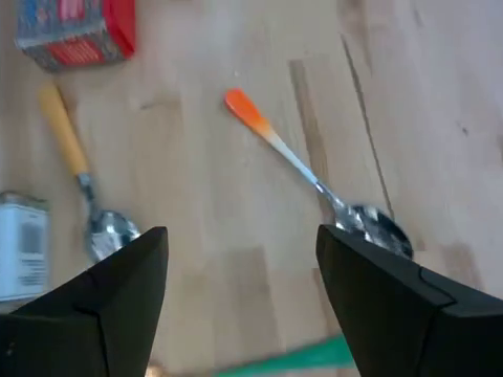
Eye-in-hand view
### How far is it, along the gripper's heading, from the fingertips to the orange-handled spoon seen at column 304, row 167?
136 millimeters

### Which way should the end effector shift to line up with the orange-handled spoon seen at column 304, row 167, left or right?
Right

